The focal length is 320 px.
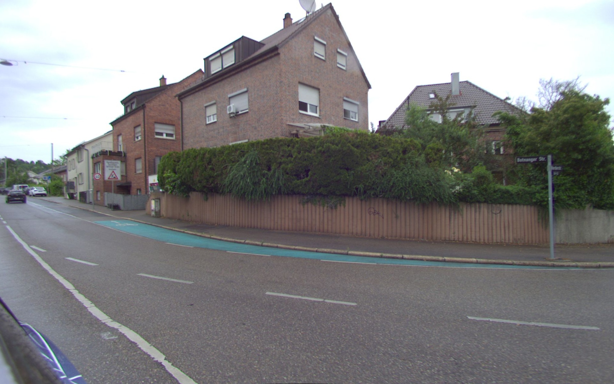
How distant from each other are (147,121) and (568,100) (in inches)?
1098

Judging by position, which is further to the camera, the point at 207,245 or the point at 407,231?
the point at 407,231

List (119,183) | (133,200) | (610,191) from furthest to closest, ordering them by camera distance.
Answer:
(119,183) > (133,200) > (610,191)

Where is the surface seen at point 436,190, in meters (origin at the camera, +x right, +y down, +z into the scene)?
(5.22, 0.00, 12.43)

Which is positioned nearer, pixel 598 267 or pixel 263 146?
pixel 598 267

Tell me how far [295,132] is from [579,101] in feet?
38.0

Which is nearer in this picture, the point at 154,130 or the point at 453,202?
the point at 453,202

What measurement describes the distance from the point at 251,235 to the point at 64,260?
21.1 ft

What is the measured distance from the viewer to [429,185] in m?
12.4

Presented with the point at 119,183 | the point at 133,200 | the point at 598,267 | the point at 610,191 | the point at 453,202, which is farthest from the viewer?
the point at 119,183

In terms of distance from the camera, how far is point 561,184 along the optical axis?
1260cm

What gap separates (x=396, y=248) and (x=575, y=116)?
329 inches

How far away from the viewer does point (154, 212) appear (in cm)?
2005

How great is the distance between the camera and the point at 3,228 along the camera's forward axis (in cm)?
1466

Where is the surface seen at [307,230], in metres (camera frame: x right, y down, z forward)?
(0.24, 1.67, 13.71)

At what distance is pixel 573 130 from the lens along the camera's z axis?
39.1 feet

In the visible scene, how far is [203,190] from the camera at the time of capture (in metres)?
16.1

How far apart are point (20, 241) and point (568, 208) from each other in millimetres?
20636

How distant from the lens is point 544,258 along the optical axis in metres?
9.32

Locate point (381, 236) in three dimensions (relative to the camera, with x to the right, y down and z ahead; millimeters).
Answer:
(3226, 1798, 12907)

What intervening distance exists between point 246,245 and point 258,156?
4319 mm

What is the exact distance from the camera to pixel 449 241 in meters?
12.7

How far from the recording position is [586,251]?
11217mm
